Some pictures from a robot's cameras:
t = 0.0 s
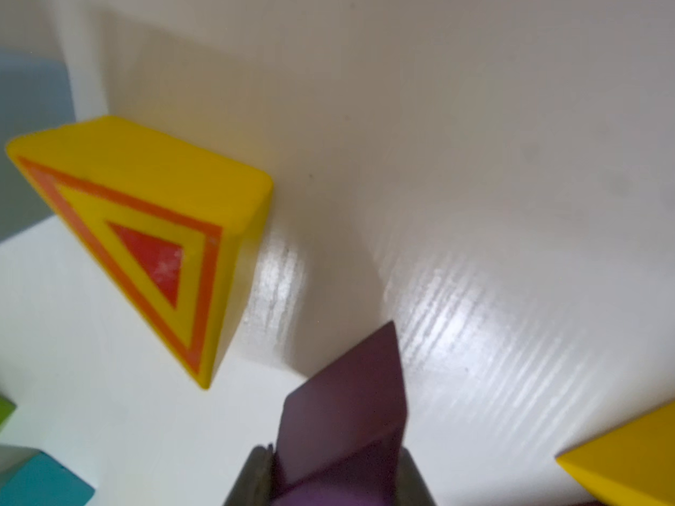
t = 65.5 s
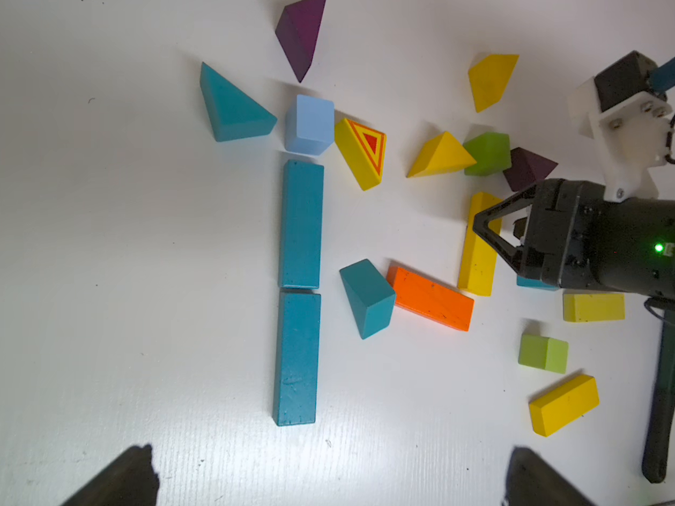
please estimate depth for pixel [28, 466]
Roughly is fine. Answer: 20 cm
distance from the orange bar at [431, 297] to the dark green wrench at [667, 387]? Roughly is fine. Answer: 38 cm
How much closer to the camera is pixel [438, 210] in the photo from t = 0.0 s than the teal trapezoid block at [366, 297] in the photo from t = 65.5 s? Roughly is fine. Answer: 19 cm
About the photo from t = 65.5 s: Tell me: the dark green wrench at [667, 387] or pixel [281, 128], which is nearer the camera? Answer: pixel [281, 128]
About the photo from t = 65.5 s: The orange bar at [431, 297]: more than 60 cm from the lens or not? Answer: no
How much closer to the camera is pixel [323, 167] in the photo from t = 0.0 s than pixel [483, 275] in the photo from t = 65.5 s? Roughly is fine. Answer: 26 cm
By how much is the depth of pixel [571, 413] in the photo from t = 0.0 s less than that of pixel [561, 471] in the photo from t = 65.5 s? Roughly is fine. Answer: 27 cm
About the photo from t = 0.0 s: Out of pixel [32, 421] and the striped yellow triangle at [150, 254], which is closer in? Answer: the striped yellow triangle at [150, 254]
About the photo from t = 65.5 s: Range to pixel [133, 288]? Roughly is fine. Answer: 23 cm
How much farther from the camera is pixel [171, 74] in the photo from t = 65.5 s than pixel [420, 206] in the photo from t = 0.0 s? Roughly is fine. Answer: 17 cm
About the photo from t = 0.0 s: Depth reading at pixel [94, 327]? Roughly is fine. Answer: 11 cm
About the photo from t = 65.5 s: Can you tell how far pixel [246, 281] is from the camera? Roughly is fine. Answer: 26 cm
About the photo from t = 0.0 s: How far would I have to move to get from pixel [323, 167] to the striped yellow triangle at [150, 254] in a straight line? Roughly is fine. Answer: 4 cm
